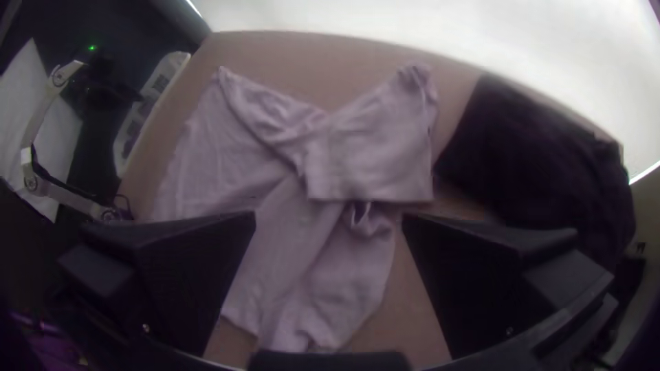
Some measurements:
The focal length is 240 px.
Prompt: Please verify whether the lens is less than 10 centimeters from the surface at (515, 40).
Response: no

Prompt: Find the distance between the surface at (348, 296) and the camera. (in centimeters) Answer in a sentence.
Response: In this image, the depth of the surface at (348, 296) is roughly 25.9 centimeters.

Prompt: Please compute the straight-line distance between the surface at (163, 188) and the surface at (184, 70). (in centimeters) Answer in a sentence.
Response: From the surface at (163, 188) to the surface at (184, 70) it is 45.0 centimeters.

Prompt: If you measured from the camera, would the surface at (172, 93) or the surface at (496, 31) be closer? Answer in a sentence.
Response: Between the surface at (172, 93) and the surface at (496, 31), the one closer to the camera is the surface at (496, 31).

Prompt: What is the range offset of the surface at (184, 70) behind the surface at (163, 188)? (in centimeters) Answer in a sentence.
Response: Seen from the camera, the surface at (184, 70) lies further off than the surface at (163, 188) by about 20.5 centimeters.

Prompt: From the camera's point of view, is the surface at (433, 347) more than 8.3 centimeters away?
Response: yes

